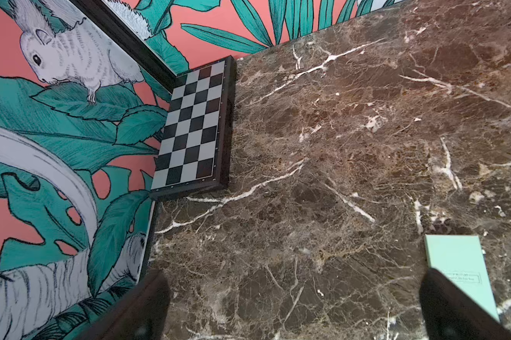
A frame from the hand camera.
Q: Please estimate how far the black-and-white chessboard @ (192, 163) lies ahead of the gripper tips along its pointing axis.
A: 33.0 cm along the approach axis.
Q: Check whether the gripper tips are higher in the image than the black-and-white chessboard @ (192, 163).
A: No.
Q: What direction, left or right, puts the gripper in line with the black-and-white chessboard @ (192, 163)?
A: I'm going with left.
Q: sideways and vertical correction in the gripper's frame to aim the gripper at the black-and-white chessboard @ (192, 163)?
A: Shift 17.7 cm left and 16.1 cm down.
